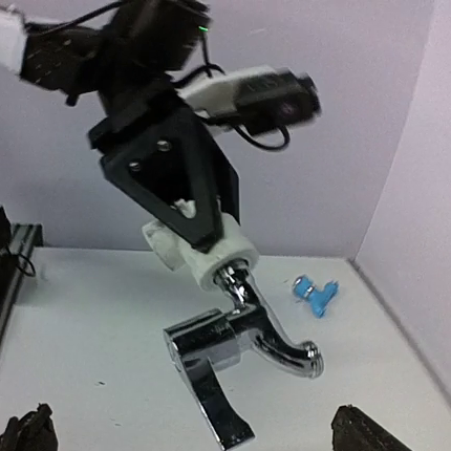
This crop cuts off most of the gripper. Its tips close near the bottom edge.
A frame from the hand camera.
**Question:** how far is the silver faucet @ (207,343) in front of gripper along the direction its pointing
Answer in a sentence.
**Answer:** Depth-wise, along the approach, the silver faucet @ (207,343) lies in front of the fingers by 0.069 meters.

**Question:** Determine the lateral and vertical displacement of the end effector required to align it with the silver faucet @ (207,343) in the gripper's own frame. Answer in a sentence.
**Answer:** To line the gripper up with the silver faucet @ (207,343) in its own frame, it should move 0.005 meters right and 0.025 meters down.

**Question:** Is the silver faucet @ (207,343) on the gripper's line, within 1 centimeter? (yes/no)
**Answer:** No.

